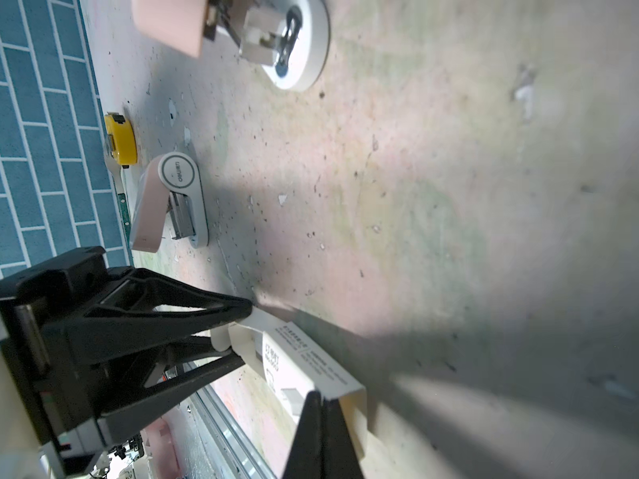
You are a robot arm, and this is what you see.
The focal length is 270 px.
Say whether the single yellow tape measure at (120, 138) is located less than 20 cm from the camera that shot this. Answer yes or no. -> No
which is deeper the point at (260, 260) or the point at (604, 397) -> The point at (260, 260)
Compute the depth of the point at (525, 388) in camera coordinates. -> Around 6.2 cm
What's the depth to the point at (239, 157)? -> Around 14.9 cm
